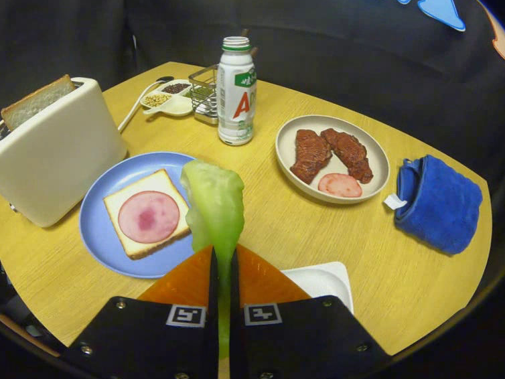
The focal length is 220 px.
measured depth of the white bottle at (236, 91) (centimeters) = 30.4
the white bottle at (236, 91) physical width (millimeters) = 59
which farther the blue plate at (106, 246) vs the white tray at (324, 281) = blue plate
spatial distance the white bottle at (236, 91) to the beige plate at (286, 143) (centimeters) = 14.4
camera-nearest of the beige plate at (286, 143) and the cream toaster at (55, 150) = cream toaster
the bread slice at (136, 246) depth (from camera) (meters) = 0.223
